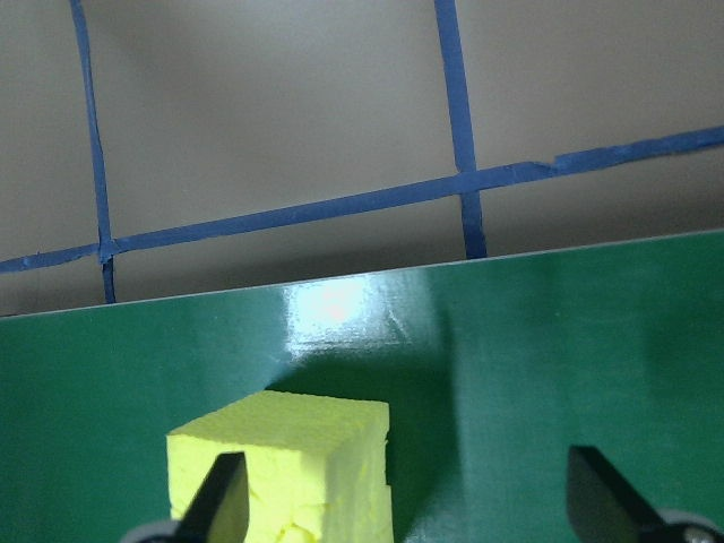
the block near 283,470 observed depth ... 0.166 m
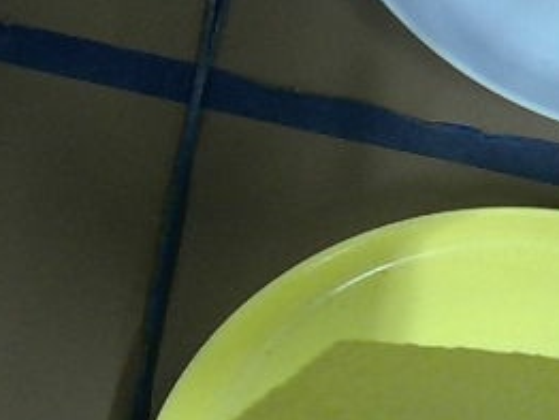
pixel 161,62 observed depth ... 0.254 m
